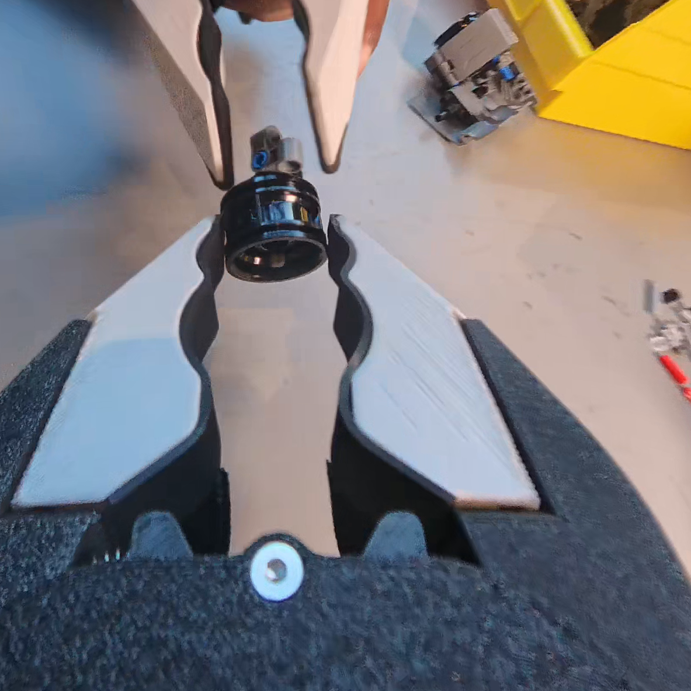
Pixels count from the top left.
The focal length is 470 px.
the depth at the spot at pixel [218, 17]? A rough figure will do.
23 cm.
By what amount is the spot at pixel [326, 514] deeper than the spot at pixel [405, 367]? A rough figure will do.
9 cm.
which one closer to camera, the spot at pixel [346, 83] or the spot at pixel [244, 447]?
The spot at pixel [346, 83].
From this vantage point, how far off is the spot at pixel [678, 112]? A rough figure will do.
35 cm.
